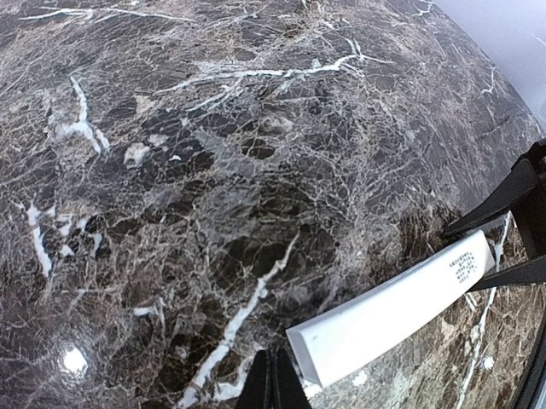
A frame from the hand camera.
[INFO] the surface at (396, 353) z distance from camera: 15cm.
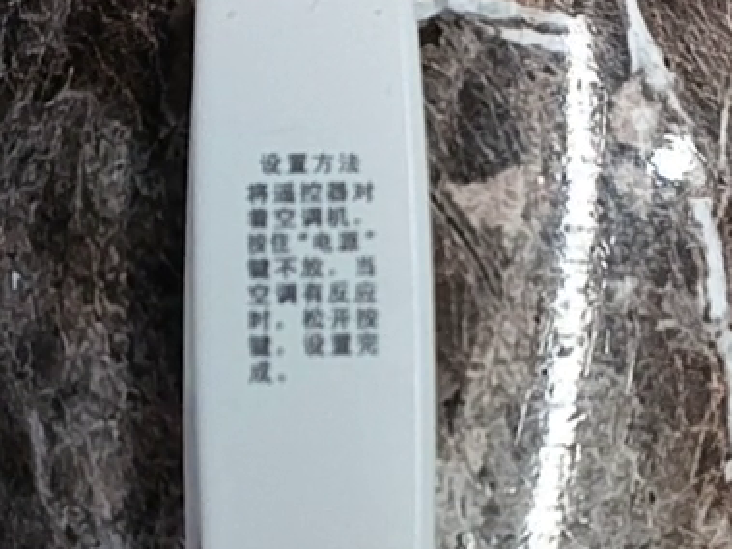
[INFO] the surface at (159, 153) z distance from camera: 11cm.
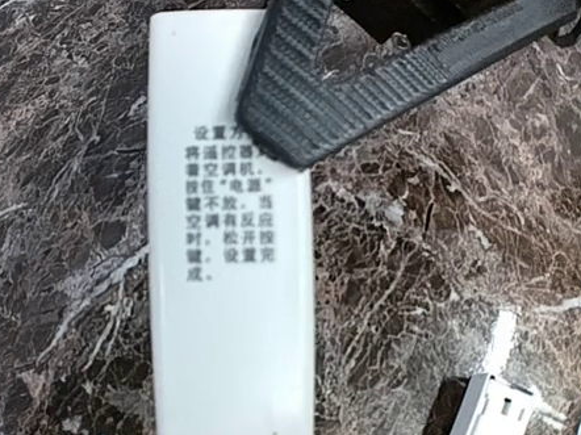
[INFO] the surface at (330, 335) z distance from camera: 20cm.
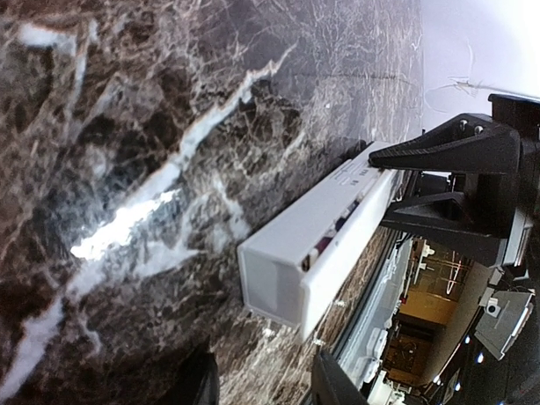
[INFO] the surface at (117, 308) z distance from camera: 6cm.
